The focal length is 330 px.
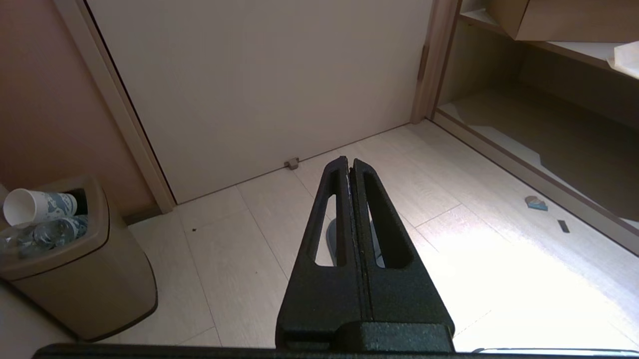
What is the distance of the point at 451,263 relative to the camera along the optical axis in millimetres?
858

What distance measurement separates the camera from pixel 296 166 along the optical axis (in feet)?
3.709

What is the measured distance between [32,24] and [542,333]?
1230 mm

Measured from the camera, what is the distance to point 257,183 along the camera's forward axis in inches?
42.52

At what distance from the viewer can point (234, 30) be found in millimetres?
792

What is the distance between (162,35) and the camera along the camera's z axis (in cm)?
72.3

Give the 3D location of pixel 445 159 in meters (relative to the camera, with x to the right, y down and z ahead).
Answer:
(0.450, -0.083, 1.174)

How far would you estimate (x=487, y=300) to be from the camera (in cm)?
78.0

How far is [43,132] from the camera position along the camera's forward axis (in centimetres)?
71.2

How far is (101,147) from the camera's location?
79.0cm

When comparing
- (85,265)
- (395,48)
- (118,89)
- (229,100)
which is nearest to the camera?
(85,265)

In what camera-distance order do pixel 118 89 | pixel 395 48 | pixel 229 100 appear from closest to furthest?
pixel 118 89 < pixel 229 100 < pixel 395 48

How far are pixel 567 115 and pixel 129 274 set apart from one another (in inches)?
59.88

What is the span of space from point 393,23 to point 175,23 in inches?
25.16

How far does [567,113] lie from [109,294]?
157.9 centimetres

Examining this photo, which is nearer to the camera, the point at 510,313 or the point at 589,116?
the point at 510,313

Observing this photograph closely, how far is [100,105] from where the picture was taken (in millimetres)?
736

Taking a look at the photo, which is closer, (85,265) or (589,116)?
(85,265)

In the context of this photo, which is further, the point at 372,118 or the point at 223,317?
the point at 372,118

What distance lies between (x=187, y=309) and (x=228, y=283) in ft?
0.358

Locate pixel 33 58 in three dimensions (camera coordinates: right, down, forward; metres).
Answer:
(-0.572, -0.246, 0.632)

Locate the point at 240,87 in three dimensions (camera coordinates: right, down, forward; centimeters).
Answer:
(-22.4, -26.2, 88.6)

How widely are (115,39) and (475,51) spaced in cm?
117.4
